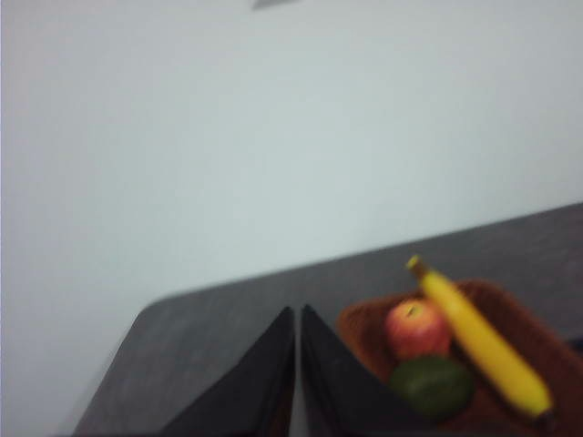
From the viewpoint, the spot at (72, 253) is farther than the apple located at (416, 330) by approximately 30.8 cm.
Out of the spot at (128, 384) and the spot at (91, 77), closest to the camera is the spot at (128, 384).
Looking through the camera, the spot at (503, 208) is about 81.1 cm away.
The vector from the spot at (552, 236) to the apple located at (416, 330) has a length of 43.5 cm.
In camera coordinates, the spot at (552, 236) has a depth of 71.1 cm.
